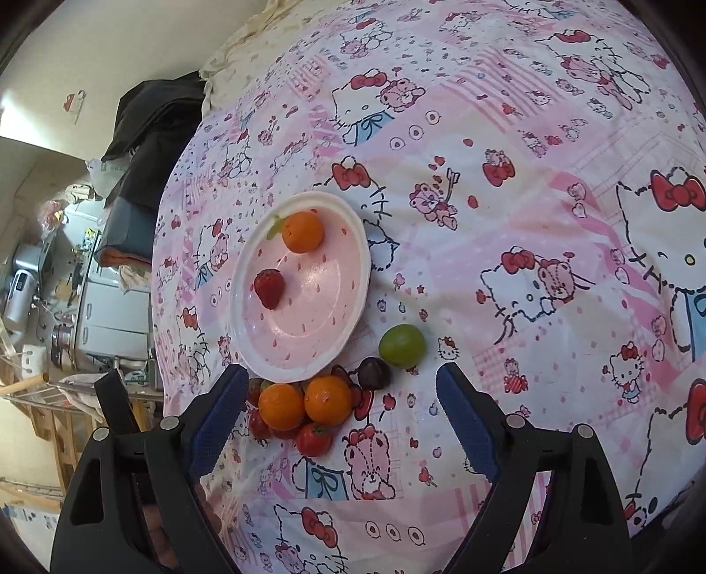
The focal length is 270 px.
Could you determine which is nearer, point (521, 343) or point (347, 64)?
point (521, 343)

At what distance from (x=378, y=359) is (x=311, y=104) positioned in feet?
1.199

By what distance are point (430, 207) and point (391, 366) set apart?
130mm

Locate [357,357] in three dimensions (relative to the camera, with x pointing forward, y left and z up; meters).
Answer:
(0.227, -0.013, -0.054)

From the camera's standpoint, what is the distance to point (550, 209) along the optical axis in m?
0.137

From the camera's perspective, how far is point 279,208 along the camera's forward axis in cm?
30.3

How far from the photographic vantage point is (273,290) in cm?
29.1

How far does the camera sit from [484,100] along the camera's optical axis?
164 millimetres

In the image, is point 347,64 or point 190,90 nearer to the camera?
point 347,64

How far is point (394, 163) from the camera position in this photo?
0.733ft

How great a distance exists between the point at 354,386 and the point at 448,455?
0.103m

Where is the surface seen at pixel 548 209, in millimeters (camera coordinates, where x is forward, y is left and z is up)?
(138, -140, 57)

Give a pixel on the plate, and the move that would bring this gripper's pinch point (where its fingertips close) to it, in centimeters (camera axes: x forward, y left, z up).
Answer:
(309,327), offset (14.4, 3.4, 0.2)

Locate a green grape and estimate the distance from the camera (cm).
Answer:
(403, 345), 18.3 cm

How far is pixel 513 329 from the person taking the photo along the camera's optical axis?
0.456ft

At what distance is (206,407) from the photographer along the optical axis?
7.8cm

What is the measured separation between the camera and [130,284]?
30.98 inches

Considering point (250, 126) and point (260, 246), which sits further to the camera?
point (250, 126)

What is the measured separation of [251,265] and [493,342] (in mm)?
283
